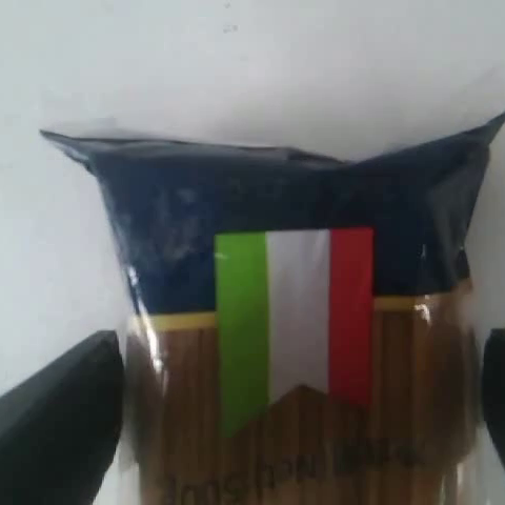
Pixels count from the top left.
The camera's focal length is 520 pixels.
Your fingertips get to the packet @ (299, 317) if you move the hand 0.2 centimetres left, 2.3 centimetres up and 1.7 centimetres back.
